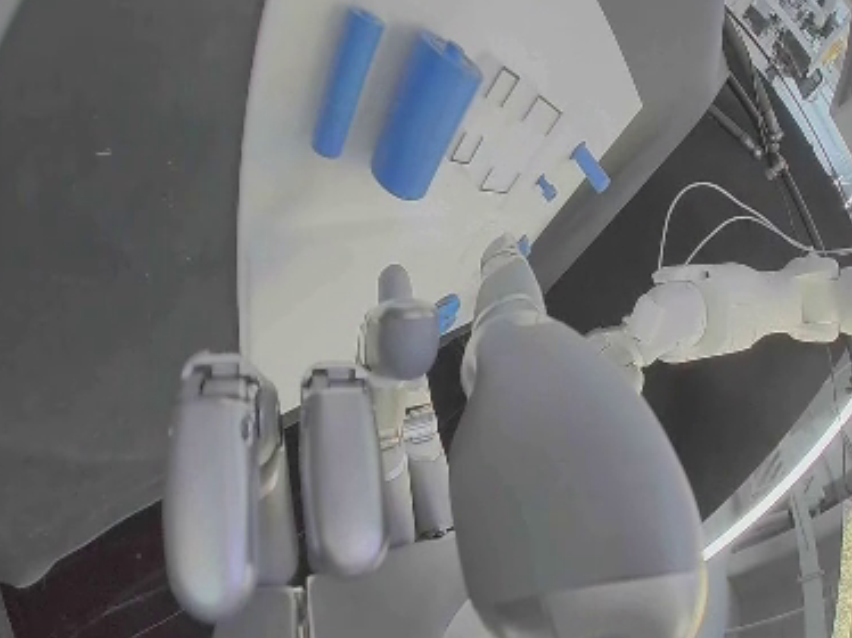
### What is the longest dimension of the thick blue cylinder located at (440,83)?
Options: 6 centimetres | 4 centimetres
6 centimetres

